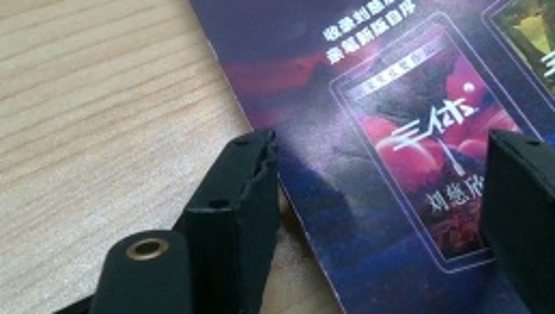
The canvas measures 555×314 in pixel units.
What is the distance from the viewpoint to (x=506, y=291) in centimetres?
9.3

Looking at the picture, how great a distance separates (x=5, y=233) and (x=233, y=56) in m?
0.067

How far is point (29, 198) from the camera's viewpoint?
0.115m

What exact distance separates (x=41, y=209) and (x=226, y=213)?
0.064 m

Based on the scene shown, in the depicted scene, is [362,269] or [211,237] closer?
[211,237]

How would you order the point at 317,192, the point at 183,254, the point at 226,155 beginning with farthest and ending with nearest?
1. the point at 317,192
2. the point at 226,155
3. the point at 183,254

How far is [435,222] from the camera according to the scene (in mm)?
102

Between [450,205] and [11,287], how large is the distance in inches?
3.77

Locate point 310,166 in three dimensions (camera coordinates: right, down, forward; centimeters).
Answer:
(0.8, 0.2, 11.2)

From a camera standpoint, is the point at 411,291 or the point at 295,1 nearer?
the point at 411,291

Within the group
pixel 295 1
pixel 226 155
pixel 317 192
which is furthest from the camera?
pixel 295 1

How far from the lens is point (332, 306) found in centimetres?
10.1

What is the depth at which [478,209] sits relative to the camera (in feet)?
0.325

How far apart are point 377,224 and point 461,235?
19 millimetres

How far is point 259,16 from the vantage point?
0.133 m

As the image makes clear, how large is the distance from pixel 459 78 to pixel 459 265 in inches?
1.91

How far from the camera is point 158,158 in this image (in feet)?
0.394

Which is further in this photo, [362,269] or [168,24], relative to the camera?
[168,24]

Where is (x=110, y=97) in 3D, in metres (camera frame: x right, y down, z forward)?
(-0.044, -0.016, 0.130)

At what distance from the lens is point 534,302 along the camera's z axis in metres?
0.069

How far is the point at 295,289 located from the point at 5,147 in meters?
0.079

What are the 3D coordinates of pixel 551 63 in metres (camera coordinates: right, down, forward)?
(0.071, -0.024, 0.113)

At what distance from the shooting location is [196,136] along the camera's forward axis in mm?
123
